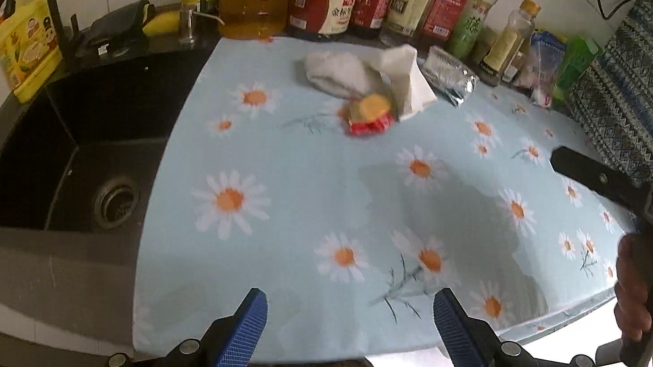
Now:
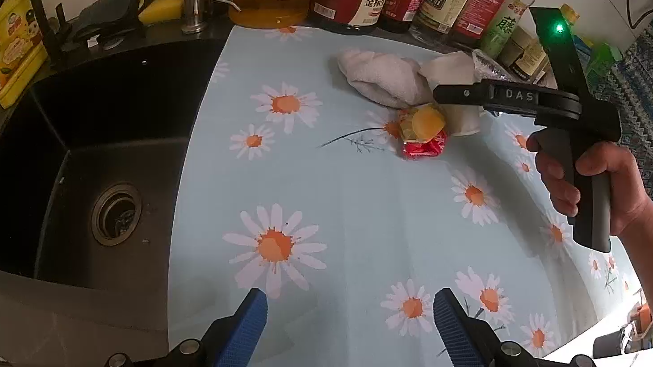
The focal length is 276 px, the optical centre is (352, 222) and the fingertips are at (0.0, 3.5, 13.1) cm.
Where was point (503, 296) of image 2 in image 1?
[446, 258]
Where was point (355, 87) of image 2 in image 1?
[314, 82]
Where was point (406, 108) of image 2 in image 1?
[358, 97]
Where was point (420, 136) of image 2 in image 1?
[365, 117]
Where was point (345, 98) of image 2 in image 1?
[305, 92]
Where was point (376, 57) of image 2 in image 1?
[331, 56]
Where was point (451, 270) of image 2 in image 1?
[388, 229]
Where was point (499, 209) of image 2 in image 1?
[447, 182]
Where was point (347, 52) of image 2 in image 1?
[310, 54]
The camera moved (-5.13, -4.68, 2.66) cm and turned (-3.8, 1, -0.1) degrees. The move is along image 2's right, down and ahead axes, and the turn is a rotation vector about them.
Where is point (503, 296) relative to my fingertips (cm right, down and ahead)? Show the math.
In image 1: (446, 258)
Lens distortion: too large to triangulate
Depth by eye: about 20.7 cm
Right of the camera: about 13.1 cm
Down from the camera: about 6.4 cm
From the fingertips = (right, down, depth) - fingertips = (13.1, 6.4, 20.7) - (0.0, 3.5, 13.1) = (13.1, 2.9, 7.6) cm
Between the fingers? no
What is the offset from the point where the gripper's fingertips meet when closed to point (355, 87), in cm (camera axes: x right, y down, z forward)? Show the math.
In image 1: (314, 82)
Lens distortion: too large to triangulate
Depth by eye: about 24.4 cm
Right of the camera: about 0.3 cm
Down from the camera: about -13.1 cm
From the fingertips = (right, down, depth) - fingertips = (0.3, -13.1, 24.4) - (0.0, 3.5, 13.1) = (0.3, -16.6, 11.3) cm
Between the fingers? no
